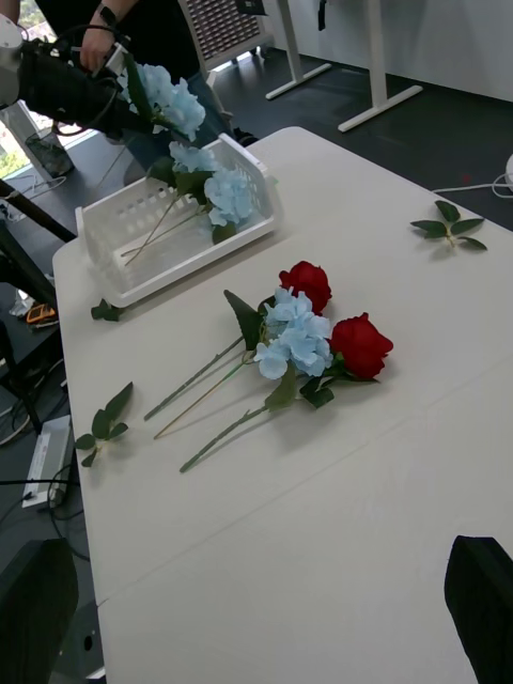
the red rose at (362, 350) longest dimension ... 7.8 cm
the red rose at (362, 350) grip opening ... 5.3 cm
